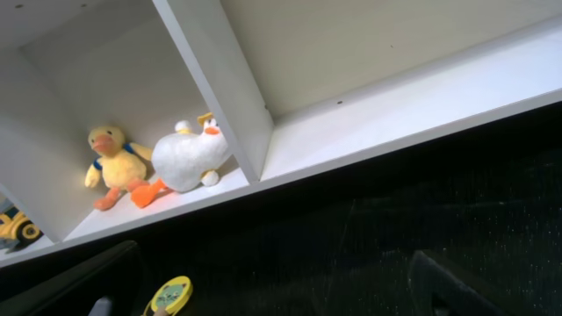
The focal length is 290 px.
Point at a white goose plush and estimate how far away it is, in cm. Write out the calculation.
Pixel: (190, 158)
Opposite edges: (168, 135), (185, 191)
Size in pixels = sqrt((185 - 168)^2 + (191 - 135)^2) = 59 px
True size ≈ 7.7 cm
Depth = focal length * true size / size in pixels = 290 * 7.7 / 59 = 37.8 cm
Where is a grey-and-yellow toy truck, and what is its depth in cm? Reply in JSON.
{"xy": [13, 229], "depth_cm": 43.4}
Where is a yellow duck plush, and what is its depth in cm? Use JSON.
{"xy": [111, 162], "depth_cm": 45.6}
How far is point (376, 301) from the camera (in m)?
0.254
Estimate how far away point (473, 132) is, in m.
0.391
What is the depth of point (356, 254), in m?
0.306
